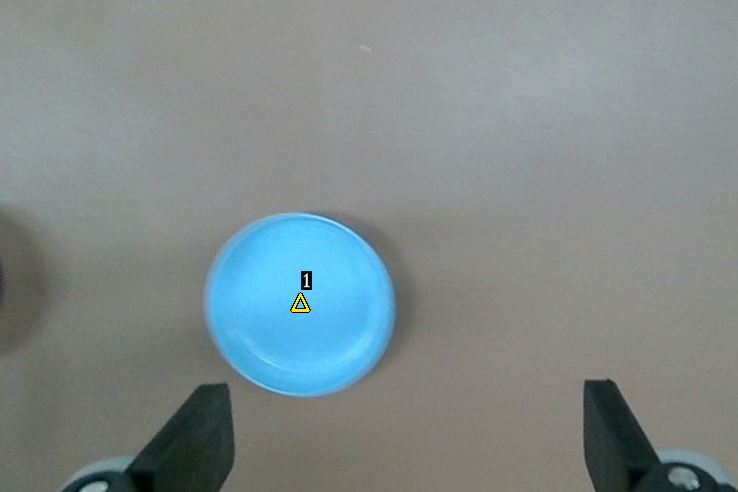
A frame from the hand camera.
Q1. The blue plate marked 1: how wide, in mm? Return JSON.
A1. {"estimate_mm": 206}

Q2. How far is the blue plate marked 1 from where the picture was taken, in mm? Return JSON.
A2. {"estimate_mm": 656}

